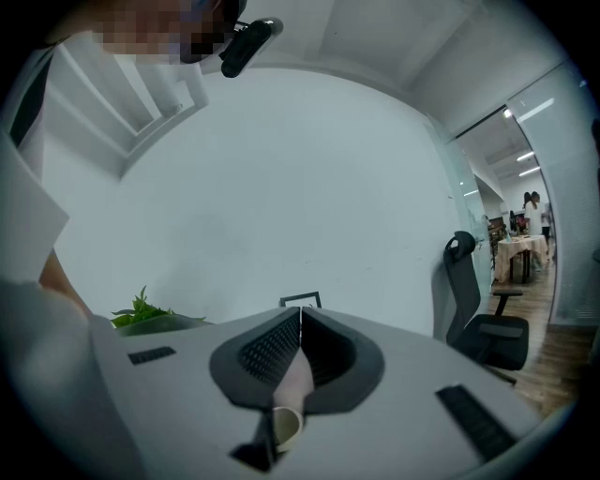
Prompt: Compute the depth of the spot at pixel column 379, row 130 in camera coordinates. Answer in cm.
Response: 67.8 centimetres

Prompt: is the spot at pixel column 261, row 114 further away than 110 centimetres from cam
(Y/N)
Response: N

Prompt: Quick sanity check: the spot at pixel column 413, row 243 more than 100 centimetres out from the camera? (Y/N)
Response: N

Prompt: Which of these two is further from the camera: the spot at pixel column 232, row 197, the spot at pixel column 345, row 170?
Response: the spot at pixel column 345, row 170

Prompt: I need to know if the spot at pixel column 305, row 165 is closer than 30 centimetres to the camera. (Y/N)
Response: N

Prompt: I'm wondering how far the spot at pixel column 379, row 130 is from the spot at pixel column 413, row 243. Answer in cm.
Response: 69.9 centimetres

